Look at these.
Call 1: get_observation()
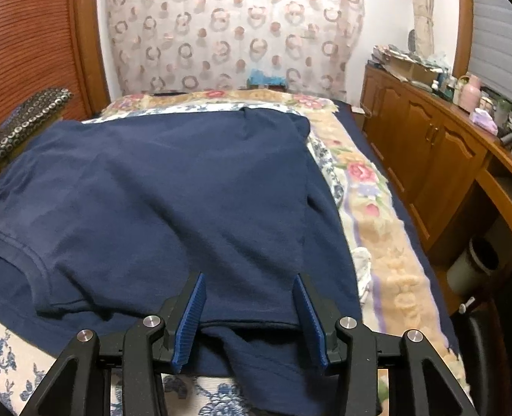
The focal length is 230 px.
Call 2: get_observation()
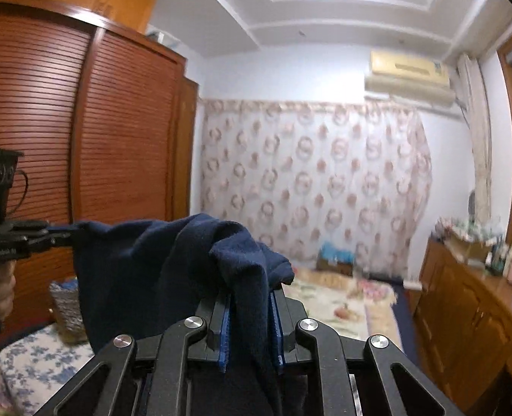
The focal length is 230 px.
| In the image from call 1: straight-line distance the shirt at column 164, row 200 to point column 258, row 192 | 2.8 in. |
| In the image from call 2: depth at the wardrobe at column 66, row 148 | 30.8 in. |
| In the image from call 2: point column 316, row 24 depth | 60.9 in. |
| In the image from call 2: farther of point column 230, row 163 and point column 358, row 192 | Point column 230, row 163. |
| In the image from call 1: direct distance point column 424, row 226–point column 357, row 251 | 37.1 in. |
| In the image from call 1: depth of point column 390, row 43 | 57.5 in. |
